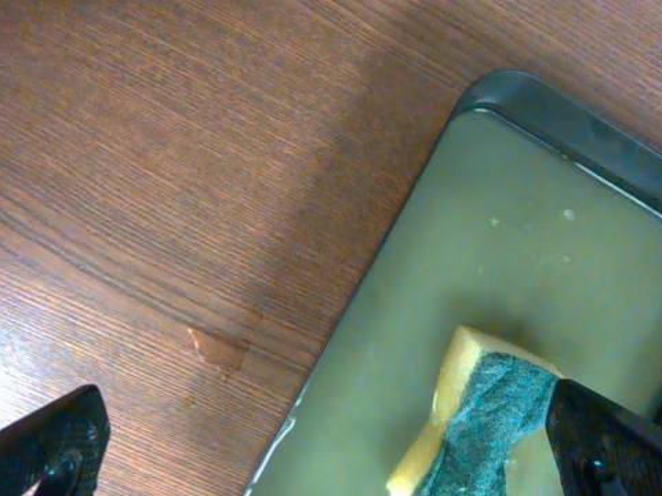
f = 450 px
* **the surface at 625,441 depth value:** 0.07 m
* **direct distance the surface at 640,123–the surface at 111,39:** 0.27 m
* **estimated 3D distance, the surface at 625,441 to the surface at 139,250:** 0.20 m
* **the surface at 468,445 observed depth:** 0.21 m
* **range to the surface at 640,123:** 0.23 m
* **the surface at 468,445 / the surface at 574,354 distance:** 0.08 m
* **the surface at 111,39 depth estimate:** 0.21 m
